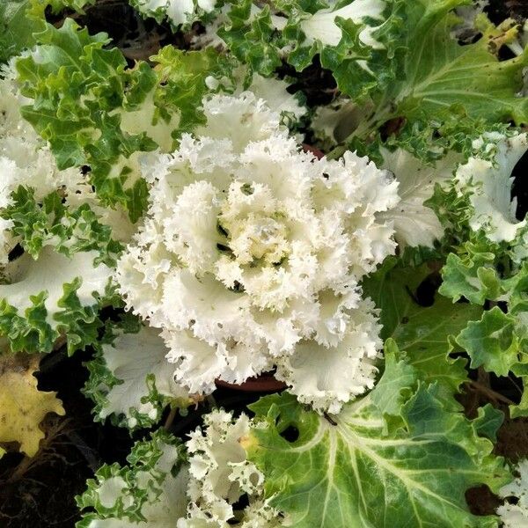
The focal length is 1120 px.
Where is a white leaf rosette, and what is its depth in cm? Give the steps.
Position in the image: (260, 258)
Opposite edges: (205, 102), (332, 411)
Apparent span = √((332 − 205)² + (411 − 102)²) = 334 px
True span ≈ 18.6 cm
Distance = focal length × true span / apparent span = 1120 × 18.6 / 334 = 62.4 cm
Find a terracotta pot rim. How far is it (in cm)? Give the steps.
Position in the image: (254, 384)
Opposite edges: (216, 385), (285, 384)
Apparent span = √((285 − 216)² + (385 − 384)²) = 69 px
True span ≈ 4.3 cm
Distance = focal length × true span / apparent span = 1120 × 4.3 / 69 = 69.8 cm
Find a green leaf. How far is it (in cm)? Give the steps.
Position in the image: (87, 105)
Opposite edges: (52, 25), (135, 217)
Apparent span = √((135 − 52)² + (217 − 25)²) = 209 px
True span ≈ 11.4 cm
Distance = focal length × true span / apparent span = 1120 × 11.4 / 209 = 61.1 cm
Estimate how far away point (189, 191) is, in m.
0.611
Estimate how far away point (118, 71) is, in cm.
60.6
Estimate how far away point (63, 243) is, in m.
0.630
